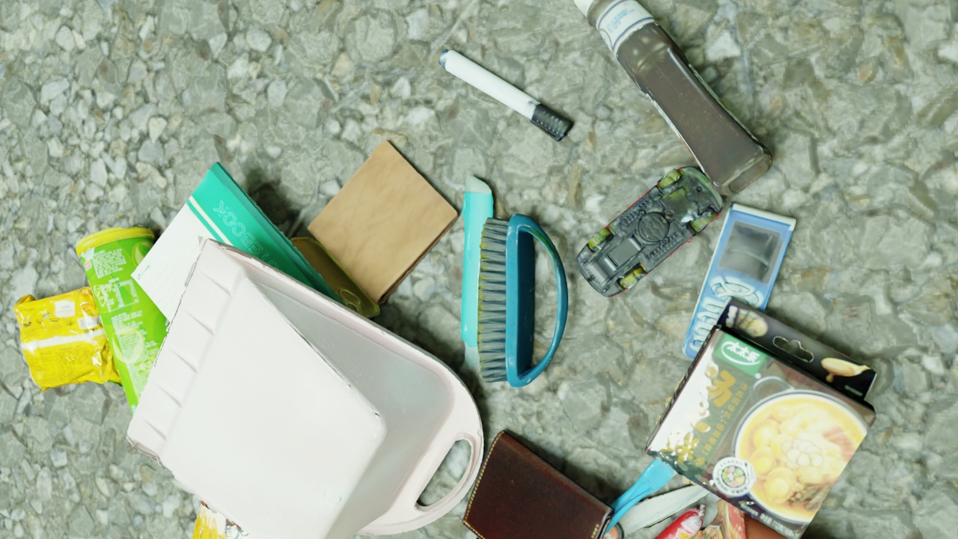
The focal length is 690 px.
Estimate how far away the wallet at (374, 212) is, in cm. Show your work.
Edge pixels: (423, 176), (341, 269)
True size across the line of sight ≈ 11.2 cm
Size in pixels = sqrt((423 - 341)^2 + (269 - 176)^2) = 124 px
Depth = focal length * true size / size in pixels = 690 * 11.2 / 124 = 62.3 cm
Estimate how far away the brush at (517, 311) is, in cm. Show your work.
Edge pixels: (521, 214), (517, 387)
True size across the line of sight ≈ 14.3 cm
Size in pixels = sqrt((521 - 517)^2 + (387 - 214)^2) = 173 px
Depth = focal length * true size / size in pixels = 690 * 14.3 / 173 = 57.0 cm
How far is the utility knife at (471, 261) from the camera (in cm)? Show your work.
Edge pixels: (477, 177), (477, 372)
True size across the line of sight ≈ 17.0 cm
Size in pixels = 372 - 177 = 195 px
Depth = focal length * true size / size in pixels = 690 * 17.0 / 195 = 60.2 cm
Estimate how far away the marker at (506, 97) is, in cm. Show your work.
Edge pixels: (441, 53), (568, 133)
True size across the line of sight ≈ 12.6 cm
Size in pixels = sqrt((568 - 441)^2 + (133 - 53)^2) = 150 px
Depth = focal length * true size / size in pixels = 690 * 12.6 / 150 = 58.0 cm
